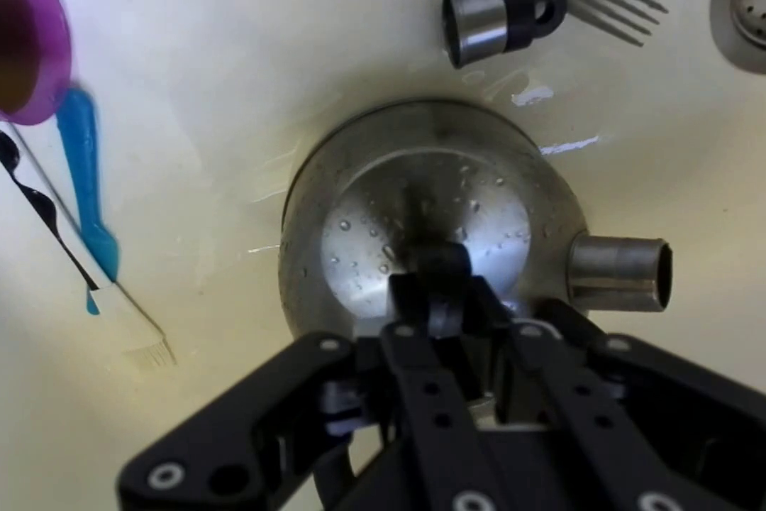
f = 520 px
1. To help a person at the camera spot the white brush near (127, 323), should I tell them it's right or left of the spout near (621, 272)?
left
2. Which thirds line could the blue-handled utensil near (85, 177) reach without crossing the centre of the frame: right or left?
left
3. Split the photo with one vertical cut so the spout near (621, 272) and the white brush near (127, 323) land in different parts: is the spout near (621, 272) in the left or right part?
right
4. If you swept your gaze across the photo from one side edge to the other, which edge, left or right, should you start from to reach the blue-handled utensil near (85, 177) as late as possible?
right
